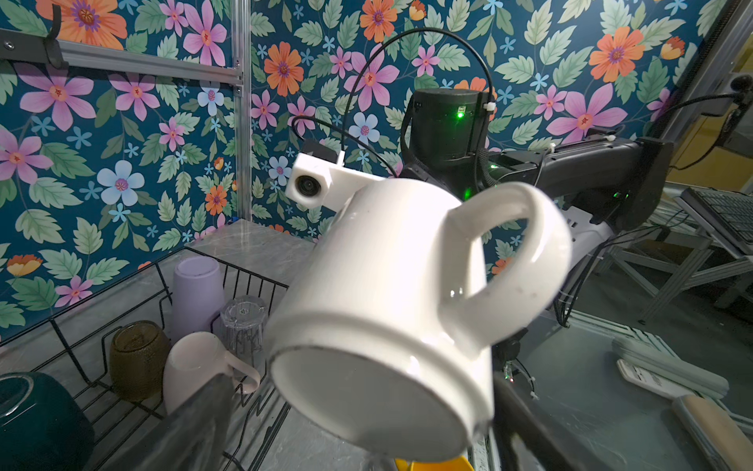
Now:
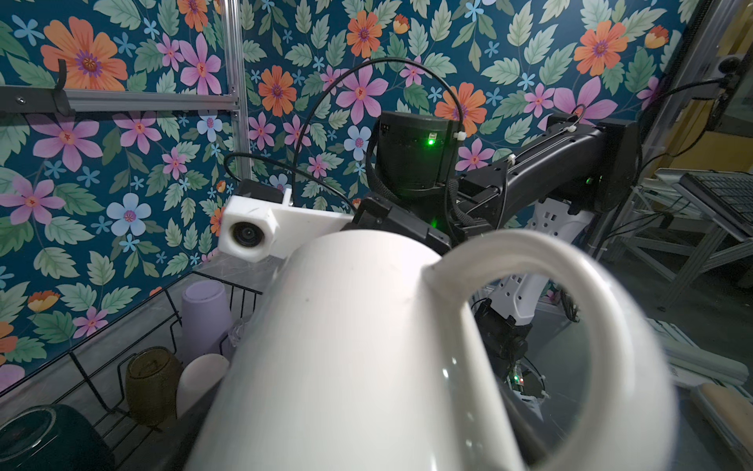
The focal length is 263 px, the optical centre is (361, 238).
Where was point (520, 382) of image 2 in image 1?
[510, 380]
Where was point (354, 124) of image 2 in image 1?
[361, 110]
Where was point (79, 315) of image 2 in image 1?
[62, 284]
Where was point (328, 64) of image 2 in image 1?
[338, 45]
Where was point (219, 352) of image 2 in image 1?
[210, 330]
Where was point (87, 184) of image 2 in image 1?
[78, 145]
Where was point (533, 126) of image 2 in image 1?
[542, 129]
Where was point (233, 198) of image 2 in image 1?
moved
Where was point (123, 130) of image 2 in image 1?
[119, 92]
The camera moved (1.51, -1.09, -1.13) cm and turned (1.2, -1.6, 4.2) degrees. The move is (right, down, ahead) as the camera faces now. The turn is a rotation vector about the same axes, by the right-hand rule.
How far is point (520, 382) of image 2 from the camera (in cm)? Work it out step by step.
Same point in image 1: (510, 380)
Lens distortion: small, but non-square pixels can throw off triangulation
Depth ≈ 50.2 cm
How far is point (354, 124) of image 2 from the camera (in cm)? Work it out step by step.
Same point in image 1: (361, 110)
Lens distortion: small, but non-square pixels can throw off triangulation
Depth ≈ 72.7 cm
